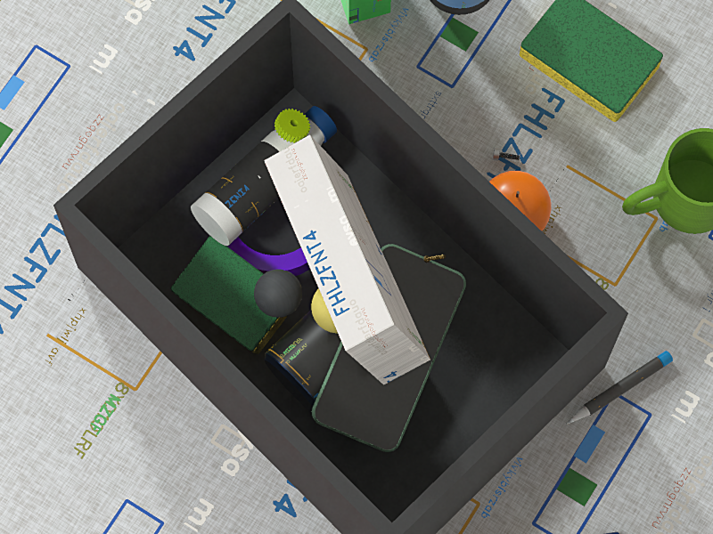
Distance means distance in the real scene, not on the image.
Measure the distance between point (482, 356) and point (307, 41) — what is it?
0.308 meters

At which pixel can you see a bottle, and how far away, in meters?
(250, 184), 1.867 meters

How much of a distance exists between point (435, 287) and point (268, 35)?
0.807 ft

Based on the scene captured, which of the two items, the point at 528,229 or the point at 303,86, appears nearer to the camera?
the point at 528,229

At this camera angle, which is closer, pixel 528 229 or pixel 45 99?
pixel 528 229

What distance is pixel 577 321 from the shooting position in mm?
1838

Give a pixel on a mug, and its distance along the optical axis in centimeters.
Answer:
[682, 185], 196.5 centimeters

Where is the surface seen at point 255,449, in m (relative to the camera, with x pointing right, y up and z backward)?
(-0.085, -0.153, -1.899)

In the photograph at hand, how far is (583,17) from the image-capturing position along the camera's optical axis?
198.7 cm

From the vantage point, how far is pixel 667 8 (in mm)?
2019

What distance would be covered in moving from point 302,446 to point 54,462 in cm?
27.3

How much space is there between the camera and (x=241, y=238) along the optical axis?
1951 millimetres

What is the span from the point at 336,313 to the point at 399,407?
164mm

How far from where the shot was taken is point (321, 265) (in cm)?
171.8

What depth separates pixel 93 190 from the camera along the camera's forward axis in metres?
1.792

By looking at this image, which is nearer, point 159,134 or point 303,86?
point 159,134

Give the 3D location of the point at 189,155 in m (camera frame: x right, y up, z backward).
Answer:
(-0.141, 0.095, -1.909)

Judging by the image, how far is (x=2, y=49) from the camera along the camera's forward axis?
200.5cm

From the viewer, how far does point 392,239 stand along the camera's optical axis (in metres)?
1.951
